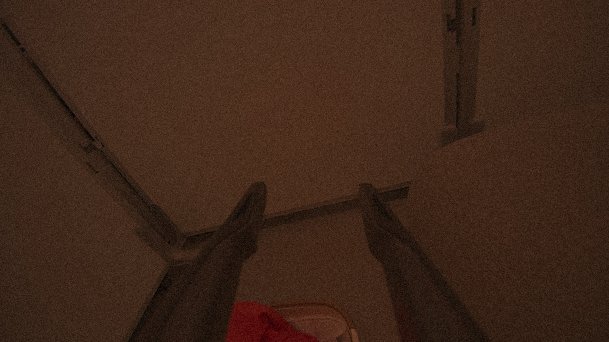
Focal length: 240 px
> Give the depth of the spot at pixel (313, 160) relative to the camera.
27.6 inches
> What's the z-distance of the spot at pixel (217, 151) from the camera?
27.3 inches
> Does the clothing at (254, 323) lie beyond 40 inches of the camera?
No
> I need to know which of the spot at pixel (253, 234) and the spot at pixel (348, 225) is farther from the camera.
The spot at pixel (348, 225)
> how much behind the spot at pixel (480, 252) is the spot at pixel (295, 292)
15.2 inches
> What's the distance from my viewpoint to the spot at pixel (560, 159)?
10.1 inches
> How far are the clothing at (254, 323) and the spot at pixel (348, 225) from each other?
17.4 inches
